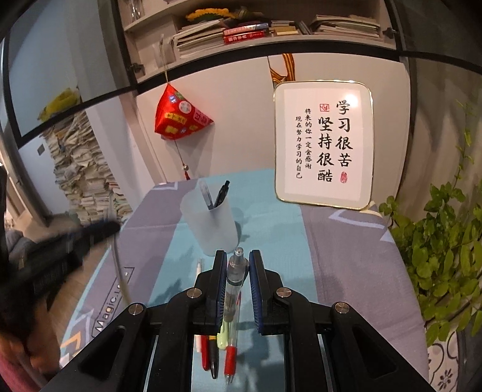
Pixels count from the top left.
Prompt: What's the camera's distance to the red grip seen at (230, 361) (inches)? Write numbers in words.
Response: Six inches

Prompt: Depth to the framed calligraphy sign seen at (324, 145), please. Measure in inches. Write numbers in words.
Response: Thirteen inches

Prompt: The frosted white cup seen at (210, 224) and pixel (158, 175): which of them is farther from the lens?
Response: Pixel (158, 175)

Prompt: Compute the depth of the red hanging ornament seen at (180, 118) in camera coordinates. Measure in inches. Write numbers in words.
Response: Twenty-one inches

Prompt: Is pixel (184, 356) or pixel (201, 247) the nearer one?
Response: Pixel (184, 356)

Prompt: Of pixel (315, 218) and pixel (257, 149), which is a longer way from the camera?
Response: Pixel (257, 149)

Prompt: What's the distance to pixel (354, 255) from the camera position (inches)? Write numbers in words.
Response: Ten inches

